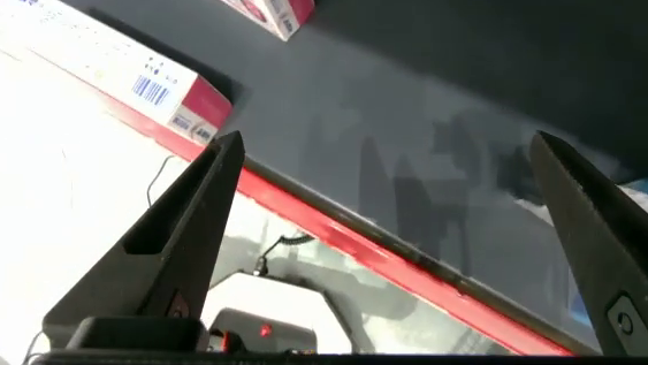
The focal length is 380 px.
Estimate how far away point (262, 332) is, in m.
0.857
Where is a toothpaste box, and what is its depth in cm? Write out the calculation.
Pixel: (153, 92)
Edges: (91, 92), (123, 34)
Apparent size = √((123 - 91)² + (92 - 34)²) = 66 px
Actual size ≈ 4.9 cm
Distance from the camera = focal length · actual size / apparent size = 380 · 4.9 / 66 = 28.2 cm
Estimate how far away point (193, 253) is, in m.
0.088
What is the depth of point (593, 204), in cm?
8.9
